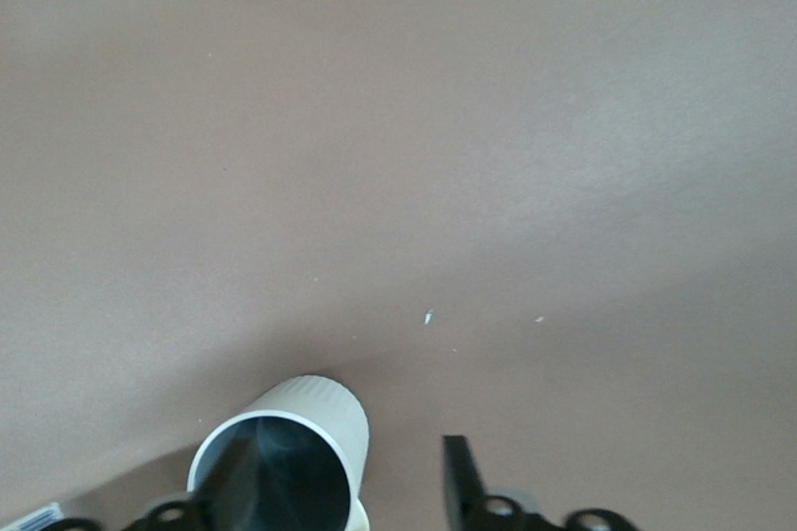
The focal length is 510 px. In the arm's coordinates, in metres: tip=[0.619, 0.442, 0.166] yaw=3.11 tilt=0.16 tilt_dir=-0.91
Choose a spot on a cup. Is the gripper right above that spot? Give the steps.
Cup: pixel (306, 471)
Going straight down, the gripper lands at: (389, 368)
Error right in the image ≈ -0.049 m
Error up in the image ≈ -0.059 m
Image right, in the arm's axes = (cos(yaw), sin(yaw)) = (cos(3.11), sin(3.11)) = (-1.000, 0.032)
Image up, in the arm's axes = (-sin(yaw), cos(yaw)) = (-0.032, -1.000)
Move = error right × image right + error up × image up = -0.049 × (-1.000, 0.032) + (-0.059) × (-0.032, -1.000) = (0.051, 0.057) m
Goal = tip + move = (0.619, 0.442) + (0.051, 0.057) = (0.670, 0.499) m
Distance to move = √(0.051² + 0.057²) = 0.076 m
Lined up (within 0.02 m)? 0.076 ≥ 0.02, so no
